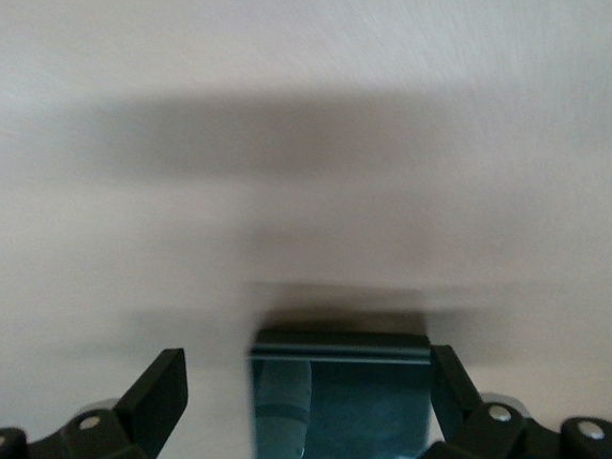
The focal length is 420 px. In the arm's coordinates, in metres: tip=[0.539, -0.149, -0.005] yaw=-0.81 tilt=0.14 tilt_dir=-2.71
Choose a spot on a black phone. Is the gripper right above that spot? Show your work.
Black phone: at (355, 401)
Spot straight below the gripper: (308, 354)
Gap right in the image ≈ 0.018 m
Gap up in the image ≈ -0.014 m
Image right, in the arm's axes = (cos(yaw), sin(yaw)) = (cos(-0.81), sin(-0.81)) = (0.689, -0.724)
Image up, in the arm's axes = (-sin(yaw), cos(yaw)) = (0.724, 0.689)
Move = gap right · image right + gap up · image up = 0.018 · (0.689, -0.724) + (-0.014) · (0.724, 0.689) = (0.002, -0.023) m
Target = tip + move = (0.539, -0.149) + (0.002, -0.023) = (0.541, -0.172) m
Distance to move = √(0.002² + (-0.023)²) = 0.023 m
Lined up (within 0.02 m)? 0.023 ≥ 0.02, so no
